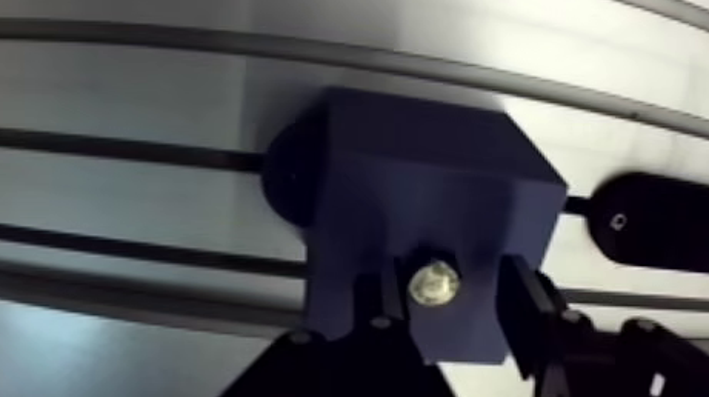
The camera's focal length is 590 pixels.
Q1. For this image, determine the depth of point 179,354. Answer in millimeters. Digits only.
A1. 274

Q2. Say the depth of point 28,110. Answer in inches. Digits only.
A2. 8.8

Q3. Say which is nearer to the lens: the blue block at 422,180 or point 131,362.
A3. blue block at 422,180

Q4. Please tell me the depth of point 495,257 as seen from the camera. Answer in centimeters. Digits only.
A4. 18.4

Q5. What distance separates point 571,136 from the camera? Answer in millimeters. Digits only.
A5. 245

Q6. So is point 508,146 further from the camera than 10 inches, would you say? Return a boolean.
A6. False

